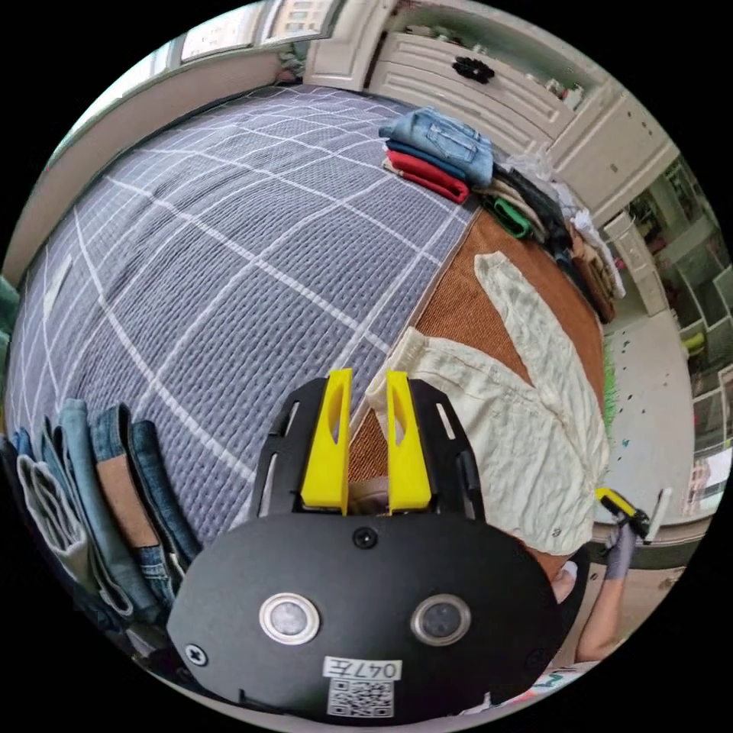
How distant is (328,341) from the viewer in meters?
0.315

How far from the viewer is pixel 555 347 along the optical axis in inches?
18.95

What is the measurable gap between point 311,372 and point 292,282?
15.9 cm

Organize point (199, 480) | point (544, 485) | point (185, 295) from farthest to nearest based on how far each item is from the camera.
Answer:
point (544, 485)
point (185, 295)
point (199, 480)

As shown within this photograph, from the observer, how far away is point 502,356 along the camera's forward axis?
41.4 centimetres

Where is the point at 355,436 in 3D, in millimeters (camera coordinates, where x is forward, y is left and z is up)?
(281, 17, -85)

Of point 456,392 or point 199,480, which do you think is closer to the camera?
point 199,480

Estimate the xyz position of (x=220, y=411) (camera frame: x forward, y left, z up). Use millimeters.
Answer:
(252, 204, -53)

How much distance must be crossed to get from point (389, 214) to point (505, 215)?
465mm

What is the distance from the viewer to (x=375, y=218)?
0.428 metres

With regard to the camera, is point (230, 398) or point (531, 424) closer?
point (230, 398)

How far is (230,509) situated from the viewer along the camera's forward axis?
217 mm

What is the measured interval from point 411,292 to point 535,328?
1.252 feet

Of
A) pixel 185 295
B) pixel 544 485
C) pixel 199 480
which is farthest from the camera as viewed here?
pixel 544 485

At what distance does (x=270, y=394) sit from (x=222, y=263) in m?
0.261

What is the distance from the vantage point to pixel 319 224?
0.374 meters

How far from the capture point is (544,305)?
1.671 feet

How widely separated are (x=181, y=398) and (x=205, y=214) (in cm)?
40.9

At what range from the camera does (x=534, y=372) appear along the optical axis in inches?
16.80

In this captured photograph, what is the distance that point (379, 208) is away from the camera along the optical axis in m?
0.442

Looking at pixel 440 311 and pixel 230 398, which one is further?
pixel 440 311

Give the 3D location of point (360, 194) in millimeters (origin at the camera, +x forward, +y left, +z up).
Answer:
(447, 20, 467)

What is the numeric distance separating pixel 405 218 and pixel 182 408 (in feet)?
2.007
